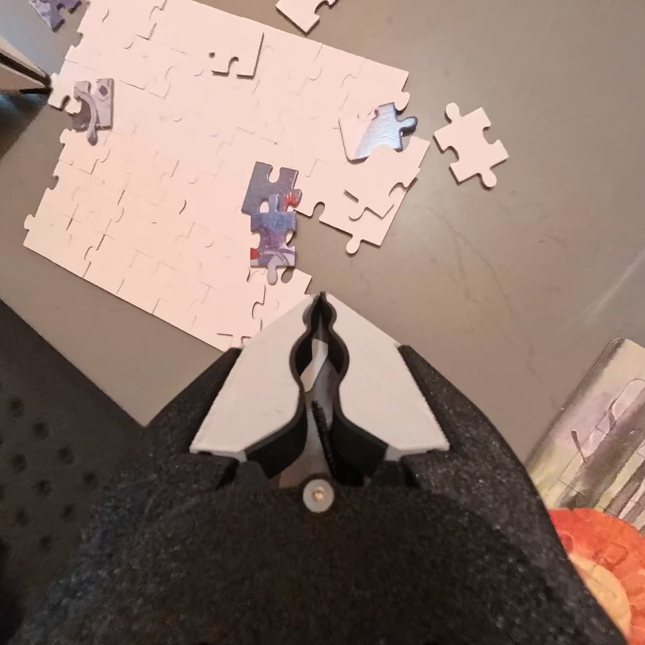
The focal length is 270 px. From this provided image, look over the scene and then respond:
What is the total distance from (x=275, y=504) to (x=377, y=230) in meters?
0.139

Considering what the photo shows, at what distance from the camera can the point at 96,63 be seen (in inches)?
7.07

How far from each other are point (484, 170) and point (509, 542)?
163 millimetres

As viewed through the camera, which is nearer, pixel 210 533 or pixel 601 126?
pixel 210 533

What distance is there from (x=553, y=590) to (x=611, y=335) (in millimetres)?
145

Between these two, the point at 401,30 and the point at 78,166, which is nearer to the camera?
the point at 401,30

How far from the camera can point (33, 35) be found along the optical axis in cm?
18.7

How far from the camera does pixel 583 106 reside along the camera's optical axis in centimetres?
13.9

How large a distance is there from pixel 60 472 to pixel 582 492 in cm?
27.7

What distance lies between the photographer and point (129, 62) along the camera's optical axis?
17.6cm

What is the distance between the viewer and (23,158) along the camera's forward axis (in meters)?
0.186

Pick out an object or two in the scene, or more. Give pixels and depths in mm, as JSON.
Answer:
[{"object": "pictured box", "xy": [593, 436], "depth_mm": 134}]

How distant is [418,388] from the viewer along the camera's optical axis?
79mm

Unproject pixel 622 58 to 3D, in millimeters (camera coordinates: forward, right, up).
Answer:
(137, 153, 134)

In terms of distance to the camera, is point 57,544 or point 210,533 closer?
point 210,533

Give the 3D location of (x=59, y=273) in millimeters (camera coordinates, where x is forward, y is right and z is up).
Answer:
(180, -175, 32)

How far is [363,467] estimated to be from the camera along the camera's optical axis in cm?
7.3

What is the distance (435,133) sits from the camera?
14.8cm
